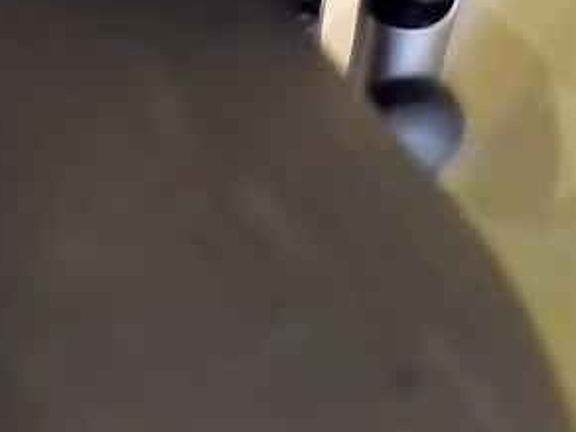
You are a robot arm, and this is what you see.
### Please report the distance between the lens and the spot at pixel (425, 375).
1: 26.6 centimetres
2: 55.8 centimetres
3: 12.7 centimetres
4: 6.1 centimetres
4

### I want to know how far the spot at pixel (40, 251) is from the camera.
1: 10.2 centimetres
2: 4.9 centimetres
2

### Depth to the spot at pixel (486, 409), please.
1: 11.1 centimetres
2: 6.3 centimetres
2

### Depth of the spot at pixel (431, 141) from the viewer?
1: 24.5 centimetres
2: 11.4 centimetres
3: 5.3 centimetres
2

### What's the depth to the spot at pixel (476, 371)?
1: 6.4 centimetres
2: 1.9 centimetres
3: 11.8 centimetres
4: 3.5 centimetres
1

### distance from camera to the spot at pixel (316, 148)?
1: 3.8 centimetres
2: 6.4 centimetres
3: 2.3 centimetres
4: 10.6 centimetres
2

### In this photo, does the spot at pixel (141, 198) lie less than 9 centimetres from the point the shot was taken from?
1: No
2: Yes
2

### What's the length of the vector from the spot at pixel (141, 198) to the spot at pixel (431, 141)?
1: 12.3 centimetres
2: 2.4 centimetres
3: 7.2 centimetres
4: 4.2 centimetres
3

